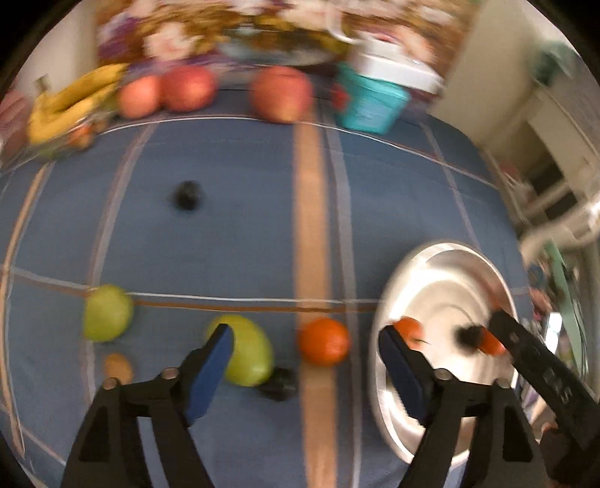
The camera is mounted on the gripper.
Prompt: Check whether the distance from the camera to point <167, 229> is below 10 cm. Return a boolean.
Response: false

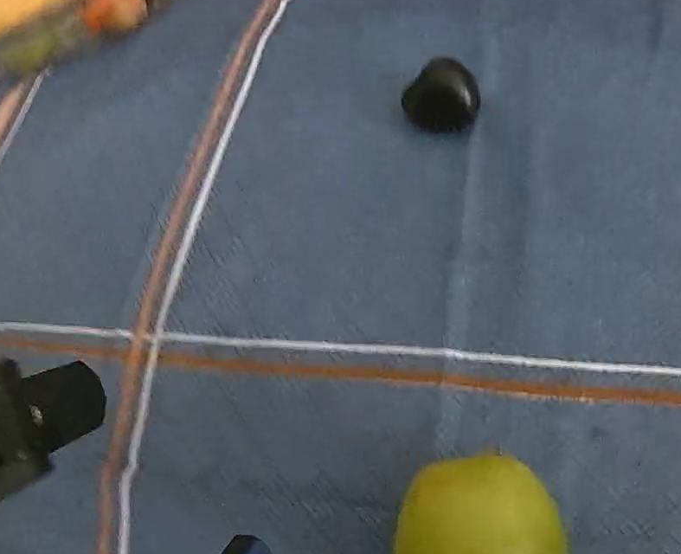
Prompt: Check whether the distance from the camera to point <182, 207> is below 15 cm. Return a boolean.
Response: false

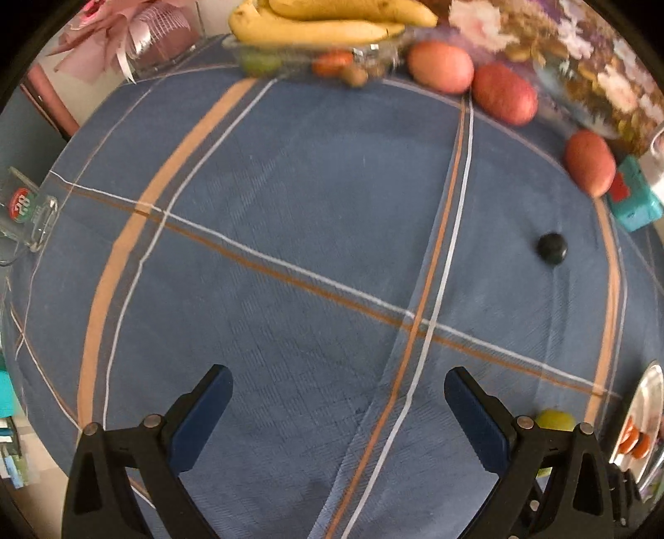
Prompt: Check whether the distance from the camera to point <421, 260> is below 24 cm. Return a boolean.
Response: true

